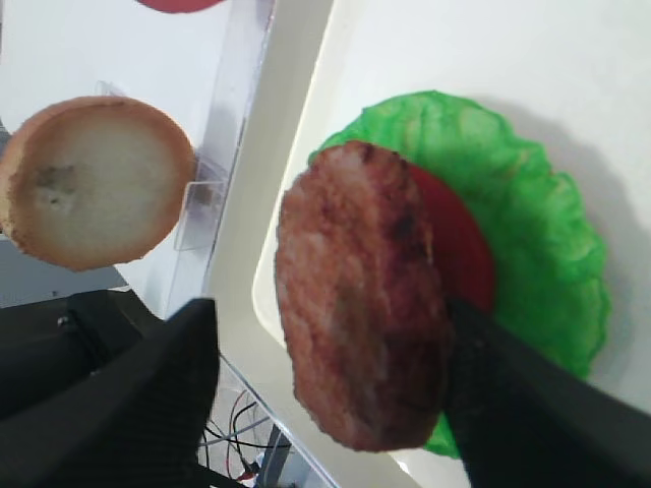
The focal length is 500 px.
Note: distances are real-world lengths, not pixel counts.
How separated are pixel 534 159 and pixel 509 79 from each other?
4.2cm

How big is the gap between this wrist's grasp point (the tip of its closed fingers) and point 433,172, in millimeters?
67

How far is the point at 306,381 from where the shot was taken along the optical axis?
12.7cm

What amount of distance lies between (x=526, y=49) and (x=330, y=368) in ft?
0.386

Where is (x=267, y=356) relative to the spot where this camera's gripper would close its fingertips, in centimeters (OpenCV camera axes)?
(-3.1, 4.0, 13.0)

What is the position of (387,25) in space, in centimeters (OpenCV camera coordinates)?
(2.3, -8.0, 19.7)

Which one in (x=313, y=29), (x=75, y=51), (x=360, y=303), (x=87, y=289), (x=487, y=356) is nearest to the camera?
(x=487, y=356)

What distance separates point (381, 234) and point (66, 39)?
0.410m

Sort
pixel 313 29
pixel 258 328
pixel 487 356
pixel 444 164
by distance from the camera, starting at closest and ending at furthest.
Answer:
pixel 487 356
pixel 444 164
pixel 313 29
pixel 258 328

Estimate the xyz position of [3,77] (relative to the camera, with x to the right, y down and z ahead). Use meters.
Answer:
(-0.346, -0.160, 0.532)

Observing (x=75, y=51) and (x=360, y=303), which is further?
(x=75, y=51)

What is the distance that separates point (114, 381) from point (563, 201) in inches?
4.50

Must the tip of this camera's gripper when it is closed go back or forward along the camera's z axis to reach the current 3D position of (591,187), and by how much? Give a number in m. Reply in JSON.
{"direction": "forward", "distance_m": 0.027}

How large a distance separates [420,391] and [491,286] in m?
0.049

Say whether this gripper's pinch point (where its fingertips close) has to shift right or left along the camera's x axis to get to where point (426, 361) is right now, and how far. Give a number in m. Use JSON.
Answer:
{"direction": "right", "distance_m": 0.022}

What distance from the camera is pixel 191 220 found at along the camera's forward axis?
28.9cm

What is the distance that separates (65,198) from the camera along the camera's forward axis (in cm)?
24.1

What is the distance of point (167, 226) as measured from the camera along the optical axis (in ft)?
0.951

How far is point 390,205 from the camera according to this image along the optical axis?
0.110 m

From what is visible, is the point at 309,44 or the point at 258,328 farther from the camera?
the point at 258,328

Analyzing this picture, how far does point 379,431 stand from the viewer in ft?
0.365

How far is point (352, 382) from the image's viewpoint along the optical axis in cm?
11.4

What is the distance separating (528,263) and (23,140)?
0.698 ft

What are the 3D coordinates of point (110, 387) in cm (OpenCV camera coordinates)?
(-3.4, 2.5, 7.8)

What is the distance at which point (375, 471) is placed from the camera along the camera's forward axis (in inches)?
8.30

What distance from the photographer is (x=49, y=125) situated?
8.80 inches

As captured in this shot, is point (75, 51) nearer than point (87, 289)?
Yes
